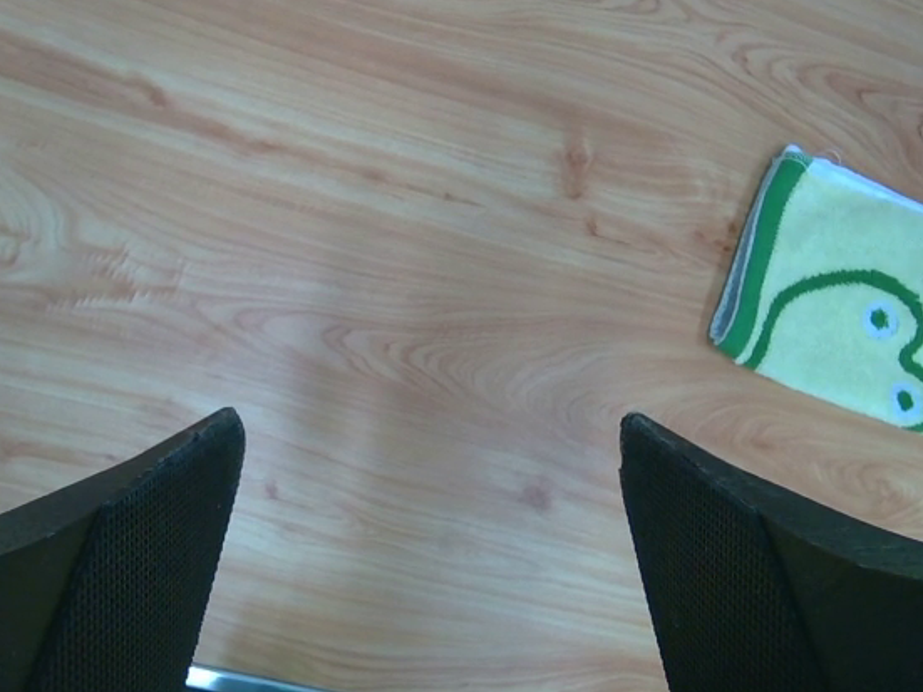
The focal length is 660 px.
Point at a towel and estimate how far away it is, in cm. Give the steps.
Pixel: (838, 307)
Endpoints: (828, 399), (902, 196)
Apparent span = √((902 − 828)² + (399 − 196)²) = 216 px
Physical span ≈ 11.9 cm
Distance from the camera = focal length × physical span ÷ apparent span = 660 × 11.9 ÷ 216 = 36.4 cm
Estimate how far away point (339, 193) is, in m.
0.321
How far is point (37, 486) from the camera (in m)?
0.302
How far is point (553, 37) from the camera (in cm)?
33.6
